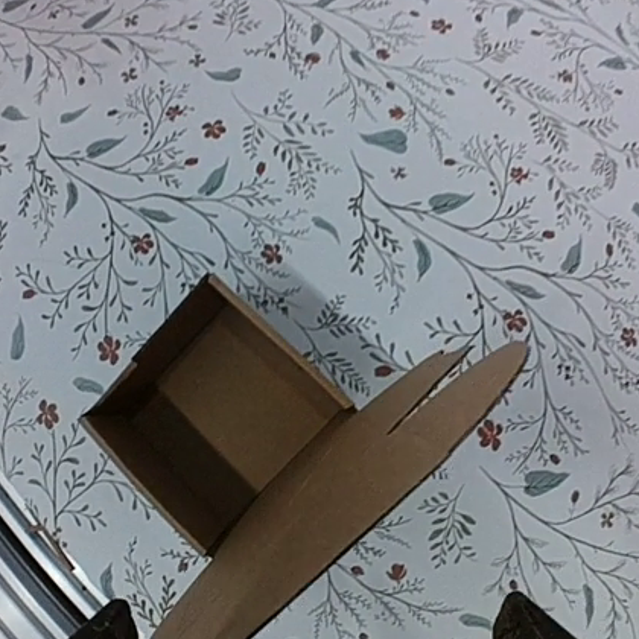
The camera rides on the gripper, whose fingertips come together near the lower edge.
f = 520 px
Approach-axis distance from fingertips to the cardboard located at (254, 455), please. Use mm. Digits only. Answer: 198
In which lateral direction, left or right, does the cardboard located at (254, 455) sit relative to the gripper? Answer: left
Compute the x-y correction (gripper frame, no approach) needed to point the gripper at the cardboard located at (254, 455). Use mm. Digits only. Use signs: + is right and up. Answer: -34, -97
